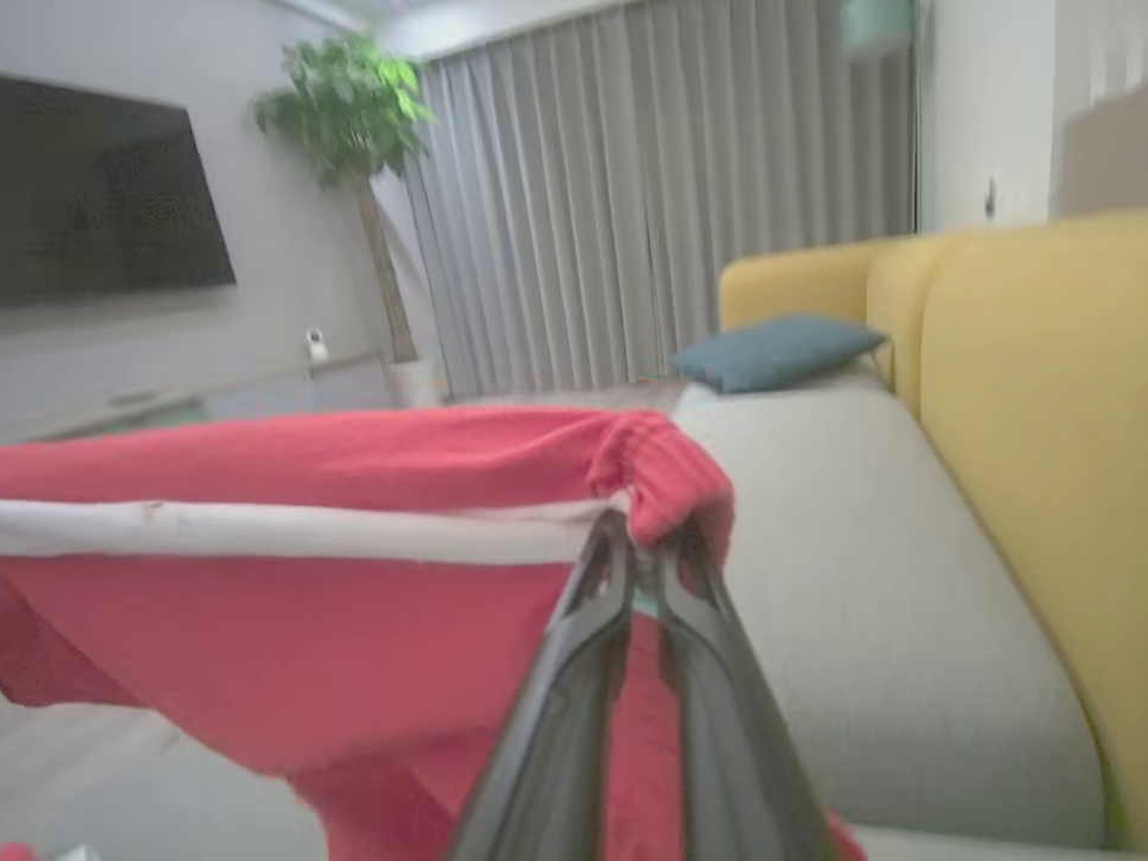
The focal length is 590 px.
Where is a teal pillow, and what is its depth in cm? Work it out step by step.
Position in the image: (763, 356)
Edges: (689, 378), (868, 328)
Size in pixels = √((868 − 689)² + (378 − 328)²) = 186 px
True size ≈ 49.2 cm
Depth = focal length × true size ÷ size in pixels = 590 × 49.2 ÷ 186 = 156.1 cm
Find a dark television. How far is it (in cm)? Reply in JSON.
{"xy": [41, 187], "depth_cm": 183.6}
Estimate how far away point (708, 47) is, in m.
3.11
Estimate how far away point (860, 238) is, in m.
3.22
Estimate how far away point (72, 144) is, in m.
1.93
